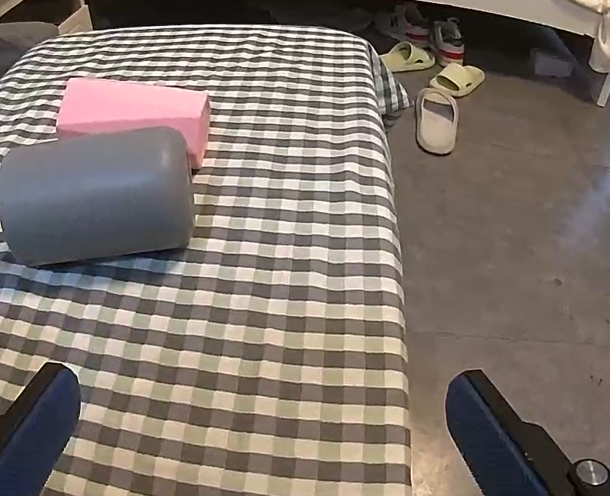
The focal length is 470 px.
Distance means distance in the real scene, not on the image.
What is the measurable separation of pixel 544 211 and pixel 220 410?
1.048 metres

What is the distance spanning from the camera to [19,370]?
20.6 cm

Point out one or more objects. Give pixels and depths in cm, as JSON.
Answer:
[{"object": "pink block", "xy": [136, 114], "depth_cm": 27.1}, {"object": "grey cylinder", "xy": [94, 194], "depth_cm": 21.6}]

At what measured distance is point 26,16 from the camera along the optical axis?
3.419ft

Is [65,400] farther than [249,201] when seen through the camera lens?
No

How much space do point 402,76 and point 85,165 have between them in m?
1.349

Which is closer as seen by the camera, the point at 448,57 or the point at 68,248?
the point at 68,248

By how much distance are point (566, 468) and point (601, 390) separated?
87.4 centimetres

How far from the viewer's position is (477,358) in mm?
787

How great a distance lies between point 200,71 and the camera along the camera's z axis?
405 millimetres

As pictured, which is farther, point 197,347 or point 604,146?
point 604,146

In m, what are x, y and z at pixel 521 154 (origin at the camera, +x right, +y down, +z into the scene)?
(0.594, -0.249, 1.174)

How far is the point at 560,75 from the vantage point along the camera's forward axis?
1.506 metres

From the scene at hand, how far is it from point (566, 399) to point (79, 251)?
823 mm

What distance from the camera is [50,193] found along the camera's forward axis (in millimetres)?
211

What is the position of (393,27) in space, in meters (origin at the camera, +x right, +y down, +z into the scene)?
(0.327, -0.776, 1.519)

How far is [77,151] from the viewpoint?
8.65 inches

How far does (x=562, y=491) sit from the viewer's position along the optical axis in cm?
6.6
